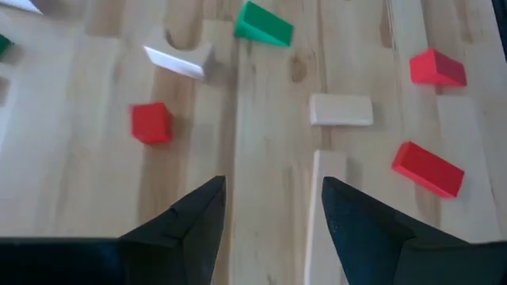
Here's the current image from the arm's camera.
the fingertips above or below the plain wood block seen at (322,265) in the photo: above
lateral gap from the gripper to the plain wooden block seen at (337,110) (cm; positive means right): +7.1
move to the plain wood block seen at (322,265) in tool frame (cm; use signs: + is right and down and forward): [+5.1, +12.8, +8.5]
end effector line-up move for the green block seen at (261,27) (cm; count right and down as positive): [-0.4, -8.0]
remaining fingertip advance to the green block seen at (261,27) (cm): 20.3
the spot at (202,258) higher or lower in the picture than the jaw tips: lower
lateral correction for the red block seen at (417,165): right
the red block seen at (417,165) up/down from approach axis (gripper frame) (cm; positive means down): +4.8
